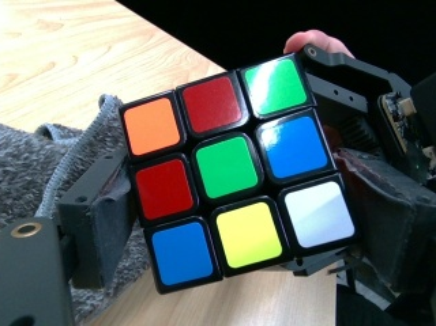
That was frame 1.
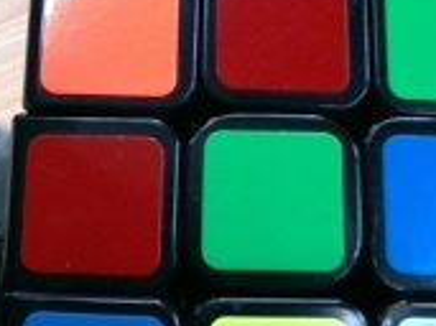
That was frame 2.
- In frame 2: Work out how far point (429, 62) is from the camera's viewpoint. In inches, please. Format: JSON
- {"answer_in": 2.9}
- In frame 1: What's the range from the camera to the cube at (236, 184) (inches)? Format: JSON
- {"answer_in": 3.8}
